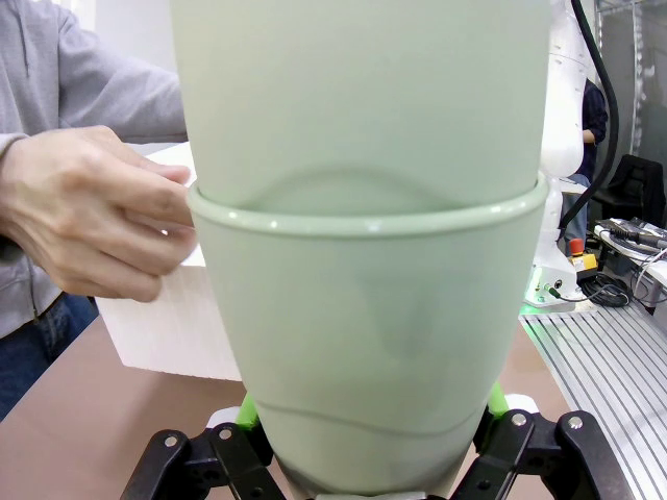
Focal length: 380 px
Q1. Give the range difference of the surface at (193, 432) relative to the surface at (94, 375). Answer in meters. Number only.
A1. -0.059

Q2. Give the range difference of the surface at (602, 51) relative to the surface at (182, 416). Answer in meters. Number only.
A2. 2.402

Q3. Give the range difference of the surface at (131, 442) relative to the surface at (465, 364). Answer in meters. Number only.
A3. 0.219

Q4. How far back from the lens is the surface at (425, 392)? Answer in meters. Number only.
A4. 0.069

